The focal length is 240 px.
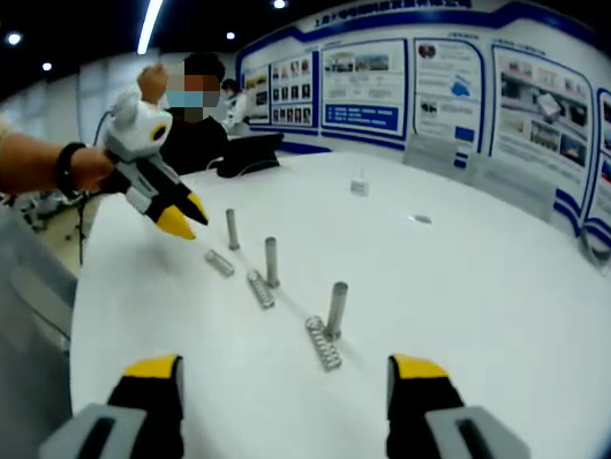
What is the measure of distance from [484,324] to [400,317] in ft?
0.360

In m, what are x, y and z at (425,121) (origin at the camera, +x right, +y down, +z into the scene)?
(1.085, -0.969, 1.825)

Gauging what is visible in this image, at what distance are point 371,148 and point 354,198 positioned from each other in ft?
6.876

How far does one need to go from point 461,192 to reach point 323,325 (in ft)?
2.536

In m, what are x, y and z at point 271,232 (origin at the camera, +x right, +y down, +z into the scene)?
(-0.053, 0.004, 0.376)

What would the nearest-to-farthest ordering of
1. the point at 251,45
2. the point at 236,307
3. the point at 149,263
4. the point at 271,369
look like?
the point at 271,369, the point at 236,307, the point at 149,263, the point at 251,45

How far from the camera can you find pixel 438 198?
60.2 cm

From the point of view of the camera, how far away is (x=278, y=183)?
0.630m

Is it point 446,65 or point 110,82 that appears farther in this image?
point 110,82

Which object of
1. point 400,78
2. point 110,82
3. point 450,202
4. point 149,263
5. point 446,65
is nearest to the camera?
point 149,263

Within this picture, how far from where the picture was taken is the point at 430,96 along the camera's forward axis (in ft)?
5.534

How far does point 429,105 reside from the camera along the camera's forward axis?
173.3 cm

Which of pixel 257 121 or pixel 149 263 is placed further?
pixel 257 121

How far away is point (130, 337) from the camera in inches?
6.74

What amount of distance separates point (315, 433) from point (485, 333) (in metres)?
0.204

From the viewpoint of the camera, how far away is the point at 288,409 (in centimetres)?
13.5

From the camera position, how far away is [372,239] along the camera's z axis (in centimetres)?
37.0

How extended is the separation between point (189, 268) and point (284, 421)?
0.725ft

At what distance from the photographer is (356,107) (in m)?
2.347

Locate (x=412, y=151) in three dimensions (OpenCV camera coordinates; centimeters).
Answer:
(90.3, -66.1, 183.6)

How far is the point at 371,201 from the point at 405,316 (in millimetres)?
348

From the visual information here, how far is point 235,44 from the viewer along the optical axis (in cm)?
361.5

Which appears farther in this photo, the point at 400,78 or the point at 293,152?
the point at 293,152
